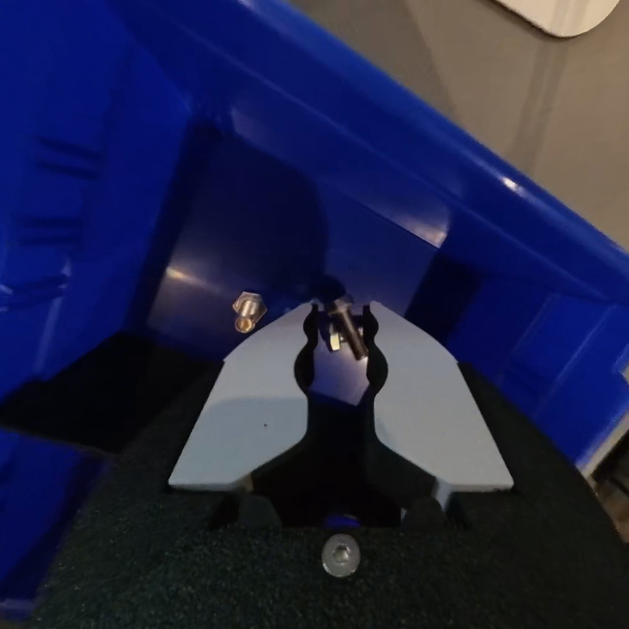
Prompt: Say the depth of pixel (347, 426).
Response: 20 cm

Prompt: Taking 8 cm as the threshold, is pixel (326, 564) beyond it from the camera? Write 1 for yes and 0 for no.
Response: 0

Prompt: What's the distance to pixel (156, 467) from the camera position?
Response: 7 cm

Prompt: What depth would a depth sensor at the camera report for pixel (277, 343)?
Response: 10 cm

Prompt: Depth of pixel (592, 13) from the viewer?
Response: 16 cm

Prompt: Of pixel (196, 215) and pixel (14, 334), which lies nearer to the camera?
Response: pixel (14, 334)

